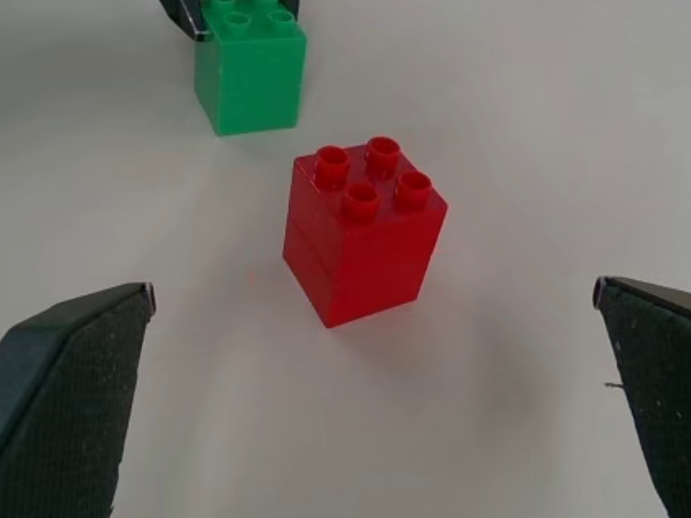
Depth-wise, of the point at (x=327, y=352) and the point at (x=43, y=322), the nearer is the point at (x=43, y=322).
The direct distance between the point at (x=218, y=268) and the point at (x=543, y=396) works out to 4 in.
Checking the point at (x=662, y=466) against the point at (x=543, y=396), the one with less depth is the point at (x=662, y=466).
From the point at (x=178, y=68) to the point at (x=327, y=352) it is 6 in.
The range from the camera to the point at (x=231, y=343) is 7 in.
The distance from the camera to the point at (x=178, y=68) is 10 in.
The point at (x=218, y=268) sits 7 in from the camera.
